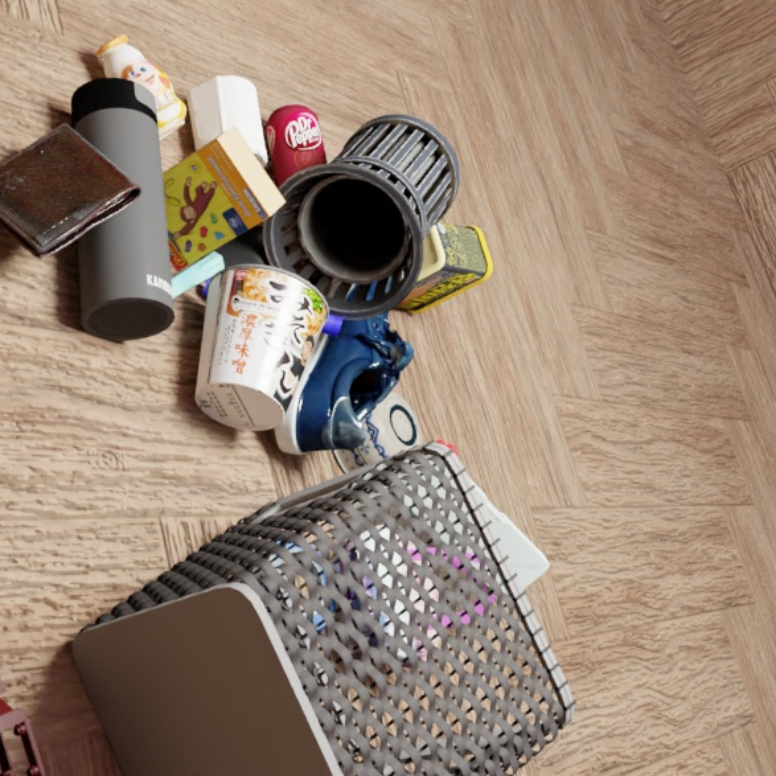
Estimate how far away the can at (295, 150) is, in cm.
141.1
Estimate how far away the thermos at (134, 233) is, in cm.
111.9
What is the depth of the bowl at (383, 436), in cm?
131.3
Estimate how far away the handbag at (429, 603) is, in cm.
119.4
